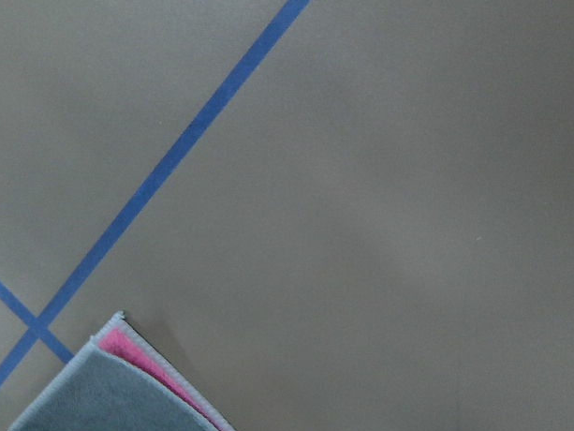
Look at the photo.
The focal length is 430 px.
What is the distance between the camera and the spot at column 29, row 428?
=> roughly 30.2 cm
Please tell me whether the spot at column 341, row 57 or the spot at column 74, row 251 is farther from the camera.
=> the spot at column 74, row 251
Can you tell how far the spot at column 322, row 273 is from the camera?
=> roughly 26.1 cm
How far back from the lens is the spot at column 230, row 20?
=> roughly 25.3 cm
